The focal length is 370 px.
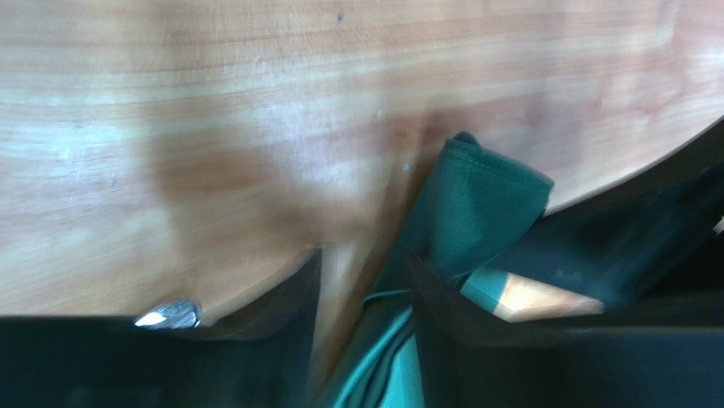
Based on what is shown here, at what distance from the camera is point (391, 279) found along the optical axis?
16.0 cm

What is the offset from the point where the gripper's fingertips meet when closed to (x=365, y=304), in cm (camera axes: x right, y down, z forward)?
(0.0, 2.6, 1.9)

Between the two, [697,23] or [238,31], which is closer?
[238,31]

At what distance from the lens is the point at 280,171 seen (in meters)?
0.14

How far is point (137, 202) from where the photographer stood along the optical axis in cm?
11.8

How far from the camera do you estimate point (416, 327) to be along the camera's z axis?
0.383 feet

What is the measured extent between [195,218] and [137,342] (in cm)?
10.2

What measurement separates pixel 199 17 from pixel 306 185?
6.5cm

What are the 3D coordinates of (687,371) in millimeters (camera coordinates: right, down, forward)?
(27, 14, 31)

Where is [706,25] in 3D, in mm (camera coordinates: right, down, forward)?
(223, -120, 240)

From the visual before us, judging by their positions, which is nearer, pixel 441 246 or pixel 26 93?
pixel 26 93

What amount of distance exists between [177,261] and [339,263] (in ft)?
0.21

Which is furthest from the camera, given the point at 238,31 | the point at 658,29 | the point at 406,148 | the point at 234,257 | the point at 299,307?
the point at 658,29

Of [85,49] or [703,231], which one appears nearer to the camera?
[85,49]

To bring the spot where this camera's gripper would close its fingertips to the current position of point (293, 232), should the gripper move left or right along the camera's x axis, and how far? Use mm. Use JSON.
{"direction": "left", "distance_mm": 28}

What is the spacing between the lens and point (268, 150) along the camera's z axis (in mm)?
132

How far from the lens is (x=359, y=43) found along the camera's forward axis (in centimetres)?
13.7

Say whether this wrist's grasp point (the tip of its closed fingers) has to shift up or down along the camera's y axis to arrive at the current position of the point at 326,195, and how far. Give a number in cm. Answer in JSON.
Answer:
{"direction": "up", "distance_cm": 2.3}

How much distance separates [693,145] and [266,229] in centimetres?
15.9

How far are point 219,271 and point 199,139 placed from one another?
0.05m

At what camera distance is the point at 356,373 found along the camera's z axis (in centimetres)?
16.1

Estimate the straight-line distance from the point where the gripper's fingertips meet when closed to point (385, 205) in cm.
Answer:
2.5

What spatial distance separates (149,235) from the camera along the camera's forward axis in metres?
0.12

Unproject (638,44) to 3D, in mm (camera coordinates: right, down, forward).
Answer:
(159, -96, 213)

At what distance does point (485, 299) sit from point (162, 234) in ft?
0.53

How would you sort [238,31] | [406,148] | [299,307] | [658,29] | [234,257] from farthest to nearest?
[658,29]
[406,148]
[234,257]
[238,31]
[299,307]

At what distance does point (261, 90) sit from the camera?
4.94 inches
